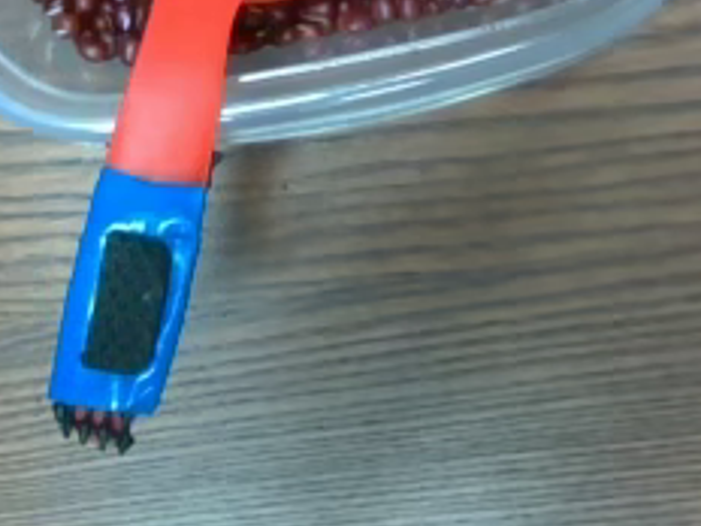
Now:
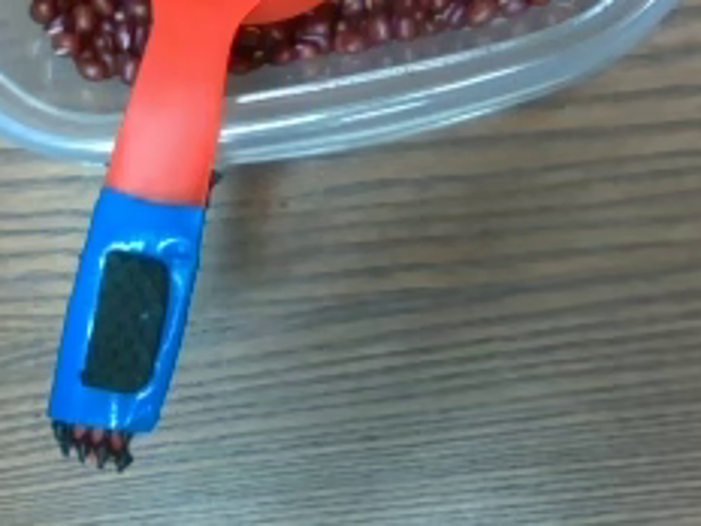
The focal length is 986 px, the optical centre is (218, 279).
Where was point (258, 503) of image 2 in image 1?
[260, 487]
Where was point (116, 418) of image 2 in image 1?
[117, 400]
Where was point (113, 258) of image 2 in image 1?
[114, 238]
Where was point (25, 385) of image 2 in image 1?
[26, 370]
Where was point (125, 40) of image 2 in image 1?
[125, 21]
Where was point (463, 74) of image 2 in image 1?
[466, 52]
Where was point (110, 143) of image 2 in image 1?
[110, 123]
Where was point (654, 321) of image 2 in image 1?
[657, 304]
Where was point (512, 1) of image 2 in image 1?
out of view
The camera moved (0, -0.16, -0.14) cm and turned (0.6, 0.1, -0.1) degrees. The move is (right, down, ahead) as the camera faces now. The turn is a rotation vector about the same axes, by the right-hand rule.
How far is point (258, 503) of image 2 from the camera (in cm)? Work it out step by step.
Match in image 1: (260, 487)
Lens distortion: small
Corrected for the turn = (260, 487) rotated by (-0.6, -0.1, 0.1) degrees = (258, 498)
Parallax in y = 498 − 503 = -5 px, too small to triangulate
Estimated depth ≈ 29.3 cm
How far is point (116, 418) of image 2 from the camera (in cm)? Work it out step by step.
Match in image 1: (117, 400)
Lens distortion: small
Corrected for the turn = (117, 400) rotated by (-0.6, -0.1, 0.1) degrees = (115, 410)
Parallax in y = 410 − 418 = -8 px, too small to triangulate
Estimated depth ≈ 18.9 cm
